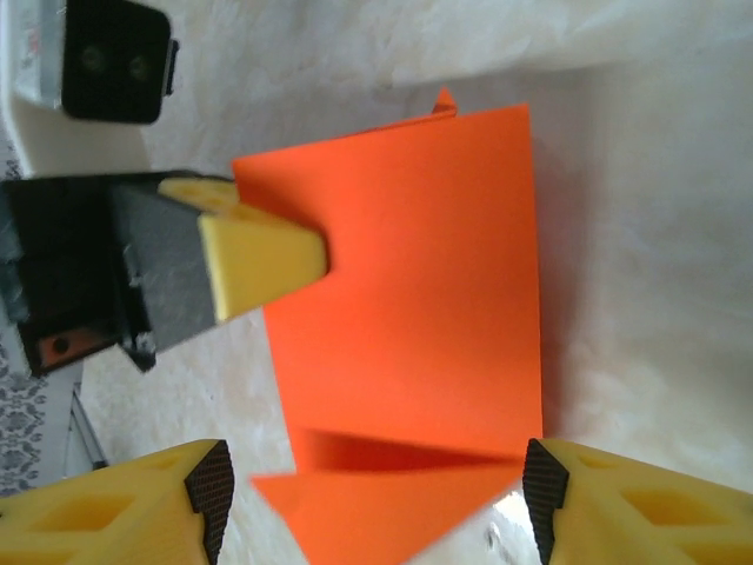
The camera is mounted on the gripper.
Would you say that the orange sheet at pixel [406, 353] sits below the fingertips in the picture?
No.
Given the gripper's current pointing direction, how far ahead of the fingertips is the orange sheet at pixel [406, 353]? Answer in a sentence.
The orange sheet lies ahead of the gripper tips, along the gripper axis, by 54 mm.
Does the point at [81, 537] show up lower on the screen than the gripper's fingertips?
Yes.
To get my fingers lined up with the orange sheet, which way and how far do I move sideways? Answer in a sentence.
In the left-right direction, the orange sheet is displaced from the claw by 9 mm to the right.
